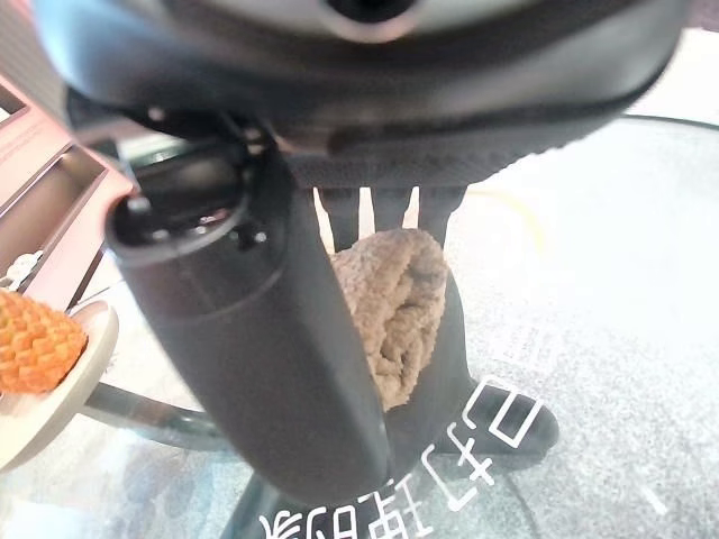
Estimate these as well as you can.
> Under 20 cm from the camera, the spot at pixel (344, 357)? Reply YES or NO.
YES
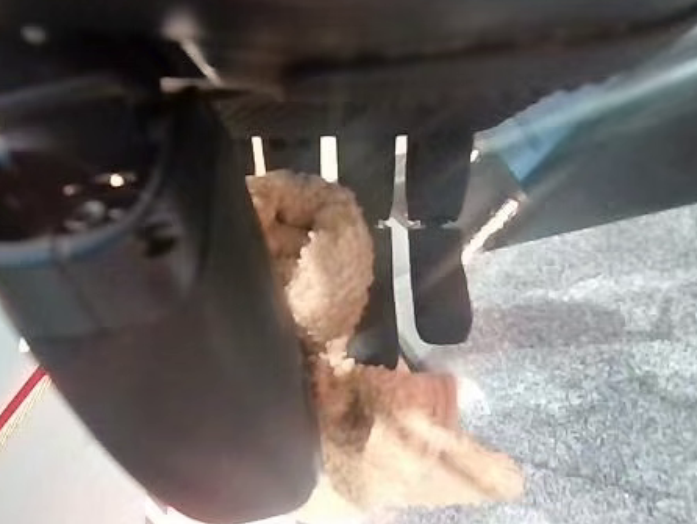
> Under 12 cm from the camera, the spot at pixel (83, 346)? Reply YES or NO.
YES
